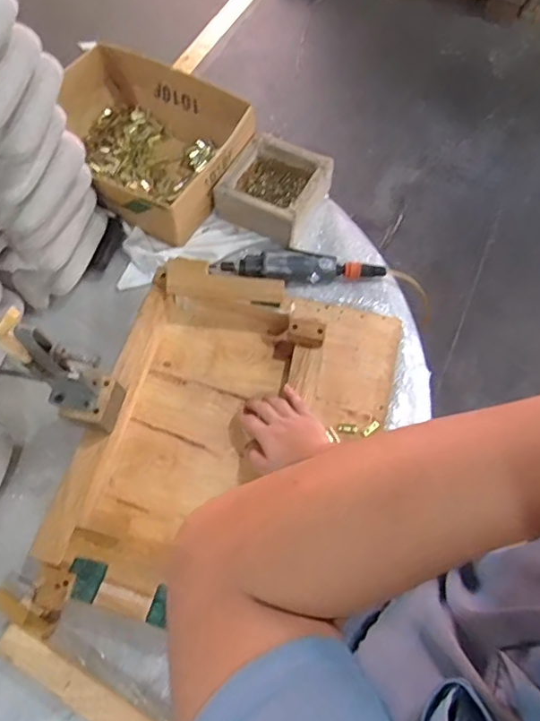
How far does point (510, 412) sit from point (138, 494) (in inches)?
25.38

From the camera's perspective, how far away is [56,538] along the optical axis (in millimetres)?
718

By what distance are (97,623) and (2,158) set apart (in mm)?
637

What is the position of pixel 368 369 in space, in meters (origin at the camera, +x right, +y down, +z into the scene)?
(0.158, 0.014, 0.845)

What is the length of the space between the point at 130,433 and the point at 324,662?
63.9cm

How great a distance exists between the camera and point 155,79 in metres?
1.070

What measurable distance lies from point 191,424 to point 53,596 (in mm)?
293

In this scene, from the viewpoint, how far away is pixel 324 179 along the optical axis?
0.960 m

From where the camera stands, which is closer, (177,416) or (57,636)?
(57,636)

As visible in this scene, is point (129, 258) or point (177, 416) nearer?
point (177, 416)

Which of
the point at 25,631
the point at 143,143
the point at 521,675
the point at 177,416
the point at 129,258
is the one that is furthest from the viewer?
the point at 143,143

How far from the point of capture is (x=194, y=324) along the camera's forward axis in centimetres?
91.0

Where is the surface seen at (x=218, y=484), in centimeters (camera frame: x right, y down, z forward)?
(-7.7, 18.4, 77.8)

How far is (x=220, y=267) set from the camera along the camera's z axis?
93.7cm

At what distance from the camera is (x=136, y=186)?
3.382 ft

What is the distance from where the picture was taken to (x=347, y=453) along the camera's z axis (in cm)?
25.7

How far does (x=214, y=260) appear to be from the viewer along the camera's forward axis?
0.961m

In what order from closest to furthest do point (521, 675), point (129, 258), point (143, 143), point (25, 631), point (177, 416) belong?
point (521, 675) < point (25, 631) < point (177, 416) < point (129, 258) < point (143, 143)

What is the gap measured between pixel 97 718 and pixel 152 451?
13.36 inches

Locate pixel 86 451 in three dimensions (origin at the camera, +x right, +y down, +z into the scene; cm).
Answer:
(-26.6, 13.2, 76.3)

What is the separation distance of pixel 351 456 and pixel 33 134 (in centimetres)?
67.2

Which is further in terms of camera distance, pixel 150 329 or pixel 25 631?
pixel 150 329

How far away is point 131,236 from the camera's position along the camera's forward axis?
0.977m
